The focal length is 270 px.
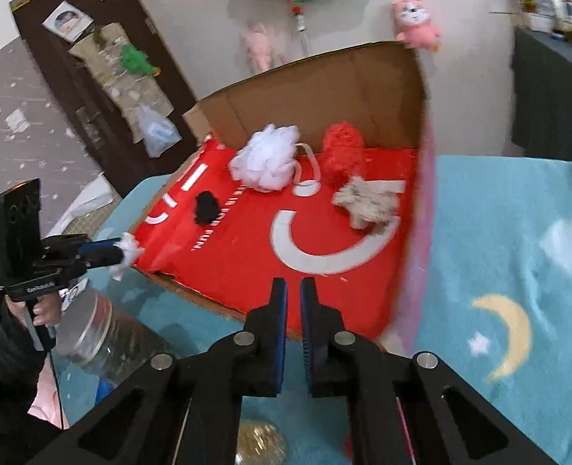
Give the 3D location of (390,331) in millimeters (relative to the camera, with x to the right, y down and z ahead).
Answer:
(47, 46, 110)

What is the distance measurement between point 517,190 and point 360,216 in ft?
0.577

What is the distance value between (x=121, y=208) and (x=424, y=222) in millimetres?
732

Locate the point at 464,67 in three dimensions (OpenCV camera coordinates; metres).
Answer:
(0.731, -0.667, 0.746)

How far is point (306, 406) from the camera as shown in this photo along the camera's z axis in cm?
16.1

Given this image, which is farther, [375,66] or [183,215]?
[183,215]

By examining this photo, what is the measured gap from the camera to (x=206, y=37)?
3.817ft

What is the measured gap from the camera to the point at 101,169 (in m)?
1.130

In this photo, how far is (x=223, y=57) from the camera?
1.251 meters

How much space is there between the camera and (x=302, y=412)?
159 mm

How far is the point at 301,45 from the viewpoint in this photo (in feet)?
3.343

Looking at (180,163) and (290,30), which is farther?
(180,163)

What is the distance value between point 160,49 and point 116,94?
0.456 metres

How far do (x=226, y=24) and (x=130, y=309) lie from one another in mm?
1407

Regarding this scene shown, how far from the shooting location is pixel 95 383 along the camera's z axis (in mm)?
245

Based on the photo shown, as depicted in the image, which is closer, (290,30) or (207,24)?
(290,30)

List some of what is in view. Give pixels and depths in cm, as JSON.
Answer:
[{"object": "gold scrubber", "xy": [262, 443], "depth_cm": 13.3}]

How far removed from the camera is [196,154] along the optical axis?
16.23 inches
